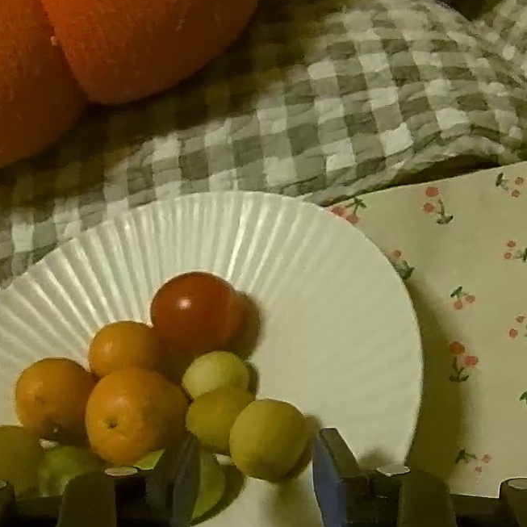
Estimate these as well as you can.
- Work out how far the red tomato at (195,312) is from the camera's viewpoint. [millimetres] Just the number.
= 239
- The red tomato at (195,312) less wide than 20mm? Answer yes or no.
= no
- Determine the distance from the pale yellow fruit at (271,432) to the white ridged plate at (338,349). [millimetres] Just the number.
= 45
